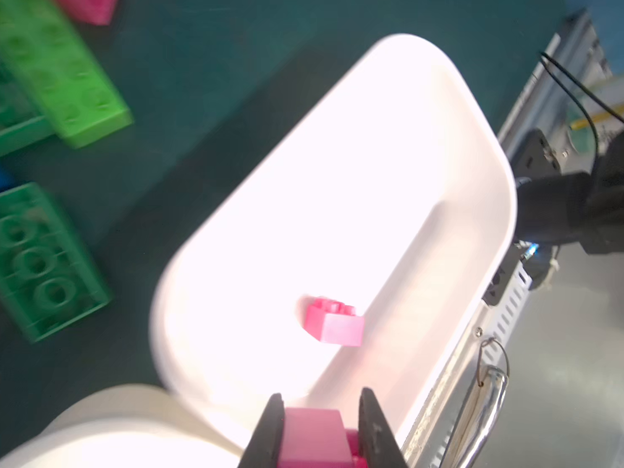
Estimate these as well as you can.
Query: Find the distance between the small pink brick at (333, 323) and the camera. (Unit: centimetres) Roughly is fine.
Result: About 20 cm
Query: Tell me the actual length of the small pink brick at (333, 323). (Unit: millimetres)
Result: About 42 mm
